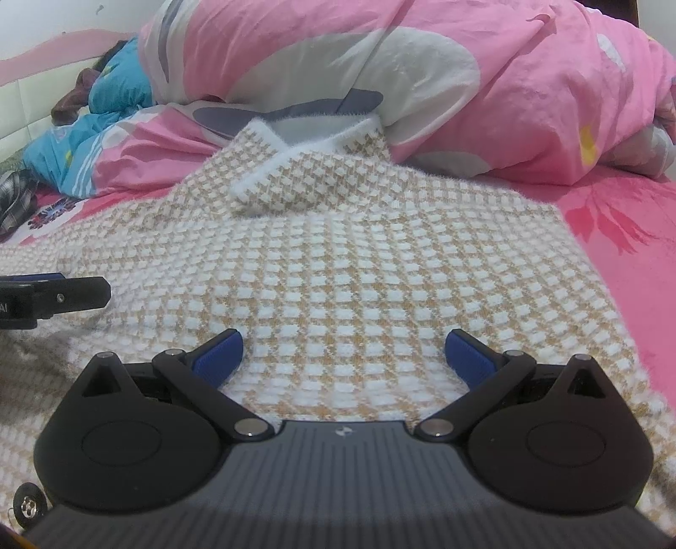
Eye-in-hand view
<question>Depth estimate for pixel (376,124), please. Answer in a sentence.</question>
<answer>Pixel (376,124) lies at roughly 278 millimeters from the camera.</answer>
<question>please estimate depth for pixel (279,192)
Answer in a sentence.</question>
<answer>Looking through the camera, pixel (279,192) is about 247 millimeters away.</answer>
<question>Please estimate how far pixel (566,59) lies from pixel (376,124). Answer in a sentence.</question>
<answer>Going straight from pixel (566,59) to pixel (376,124) covers 251 millimeters.</answer>
